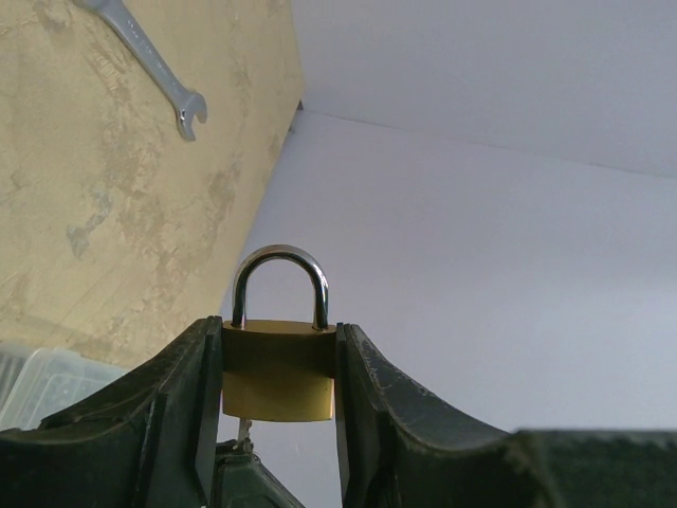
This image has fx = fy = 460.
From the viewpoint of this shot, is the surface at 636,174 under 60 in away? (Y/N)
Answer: Y
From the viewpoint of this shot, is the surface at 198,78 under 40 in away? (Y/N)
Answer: Y
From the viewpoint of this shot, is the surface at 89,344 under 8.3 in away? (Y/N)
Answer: N
